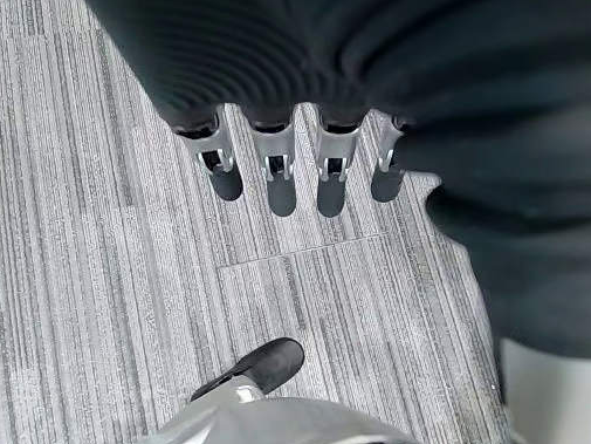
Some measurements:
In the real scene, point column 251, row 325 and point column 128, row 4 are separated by 52.1 centimeters, point to point.
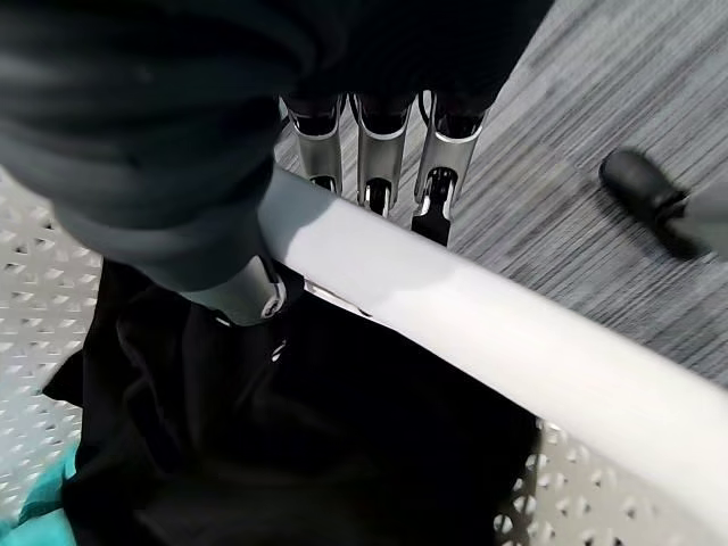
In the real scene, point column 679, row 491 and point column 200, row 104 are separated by 11.3 centimeters, point to point.
